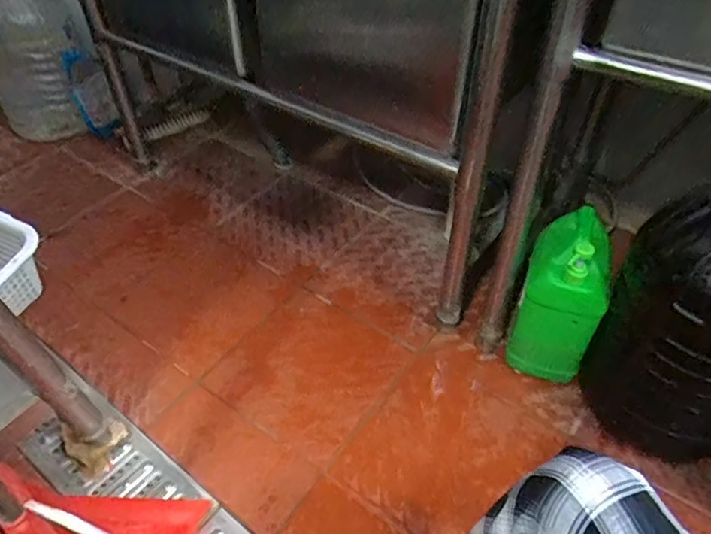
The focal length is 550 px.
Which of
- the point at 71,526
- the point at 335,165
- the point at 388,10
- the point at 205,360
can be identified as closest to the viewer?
the point at 71,526

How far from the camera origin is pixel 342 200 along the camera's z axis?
1.35 meters

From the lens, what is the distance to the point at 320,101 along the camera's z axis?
39.80 inches

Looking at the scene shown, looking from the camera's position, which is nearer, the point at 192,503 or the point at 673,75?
the point at 673,75

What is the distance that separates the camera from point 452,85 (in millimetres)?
777

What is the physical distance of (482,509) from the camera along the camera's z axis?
86.0 centimetres

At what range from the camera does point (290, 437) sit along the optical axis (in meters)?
0.96

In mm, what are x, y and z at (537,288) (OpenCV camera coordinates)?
(292, 34, 884)

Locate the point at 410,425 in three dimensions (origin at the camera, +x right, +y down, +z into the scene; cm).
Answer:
(9.7, 27.7, 96.1)

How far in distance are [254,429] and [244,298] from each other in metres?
0.30

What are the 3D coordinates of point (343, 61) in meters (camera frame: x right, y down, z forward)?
(-0.021, -0.346, 0.924)

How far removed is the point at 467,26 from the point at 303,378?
2.194ft

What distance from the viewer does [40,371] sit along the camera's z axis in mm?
748

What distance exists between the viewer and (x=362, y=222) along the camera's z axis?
4.373ft

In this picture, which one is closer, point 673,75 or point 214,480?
point 673,75

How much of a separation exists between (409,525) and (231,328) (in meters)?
0.51

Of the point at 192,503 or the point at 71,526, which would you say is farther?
the point at 192,503

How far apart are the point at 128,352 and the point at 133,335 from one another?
0.147 ft

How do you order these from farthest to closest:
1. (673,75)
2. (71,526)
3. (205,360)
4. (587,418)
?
(205,360) > (587,418) > (673,75) > (71,526)

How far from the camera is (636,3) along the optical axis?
0.49m

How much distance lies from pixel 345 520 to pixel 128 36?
1.01 metres

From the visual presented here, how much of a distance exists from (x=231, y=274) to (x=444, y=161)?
1.914ft

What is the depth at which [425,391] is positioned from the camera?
1.01 metres
